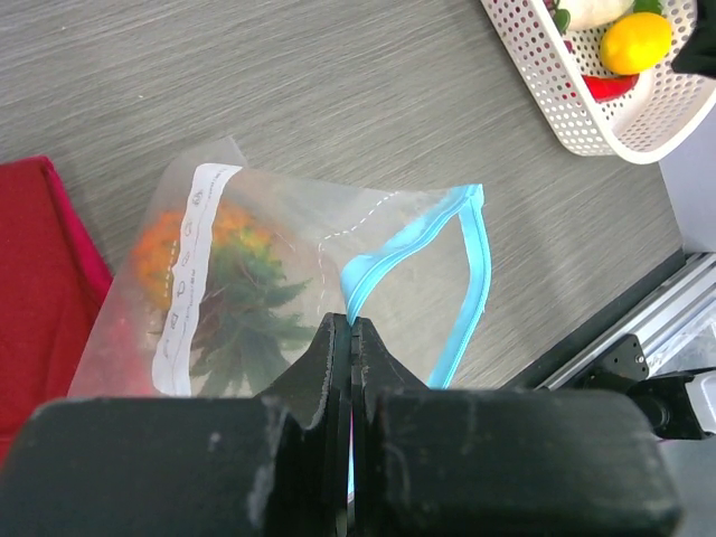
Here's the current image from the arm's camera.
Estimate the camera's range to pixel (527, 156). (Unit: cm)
~52.5 centimetres
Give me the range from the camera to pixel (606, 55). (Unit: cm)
~52.8 centimetres
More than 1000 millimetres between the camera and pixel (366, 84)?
No
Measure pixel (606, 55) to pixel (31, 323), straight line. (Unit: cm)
~65.2 centimetres
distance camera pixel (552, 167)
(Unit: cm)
~53.9 centimetres
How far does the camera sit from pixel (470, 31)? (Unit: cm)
~49.0 centimetres
